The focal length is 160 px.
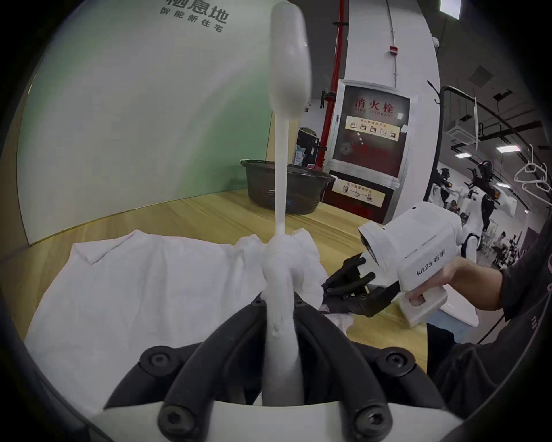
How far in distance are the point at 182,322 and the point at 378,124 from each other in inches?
59.90

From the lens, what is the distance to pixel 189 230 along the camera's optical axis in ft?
1.207

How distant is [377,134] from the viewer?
1.010 metres

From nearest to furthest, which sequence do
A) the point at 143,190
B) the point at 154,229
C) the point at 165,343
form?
the point at 165,343 → the point at 154,229 → the point at 143,190

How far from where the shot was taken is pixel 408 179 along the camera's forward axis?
3.656ft

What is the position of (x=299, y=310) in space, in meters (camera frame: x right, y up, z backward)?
(0.014, -0.053, -0.089)

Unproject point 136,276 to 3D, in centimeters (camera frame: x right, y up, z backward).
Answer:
(-21.8, -8.5, -18.5)

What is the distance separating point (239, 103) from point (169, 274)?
28.18 inches

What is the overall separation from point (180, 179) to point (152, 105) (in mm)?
293

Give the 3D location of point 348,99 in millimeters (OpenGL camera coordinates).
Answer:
(596, 1020, -1033)

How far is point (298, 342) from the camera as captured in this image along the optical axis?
0.073 metres

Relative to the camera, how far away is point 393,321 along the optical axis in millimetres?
196

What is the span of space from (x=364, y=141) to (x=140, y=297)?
1488 millimetres

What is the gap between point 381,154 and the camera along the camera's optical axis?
3.423 ft

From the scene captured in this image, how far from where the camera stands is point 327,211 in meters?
0.683

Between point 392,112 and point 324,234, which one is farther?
point 392,112

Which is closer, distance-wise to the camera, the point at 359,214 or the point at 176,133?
the point at 176,133

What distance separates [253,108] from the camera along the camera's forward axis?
666 mm

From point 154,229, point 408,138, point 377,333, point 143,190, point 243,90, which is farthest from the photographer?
point 408,138

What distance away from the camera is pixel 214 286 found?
0.229 metres

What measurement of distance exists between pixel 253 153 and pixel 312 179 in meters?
0.421

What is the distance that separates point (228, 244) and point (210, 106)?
21.38 inches

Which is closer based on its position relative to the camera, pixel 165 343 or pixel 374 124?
pixel 165 343
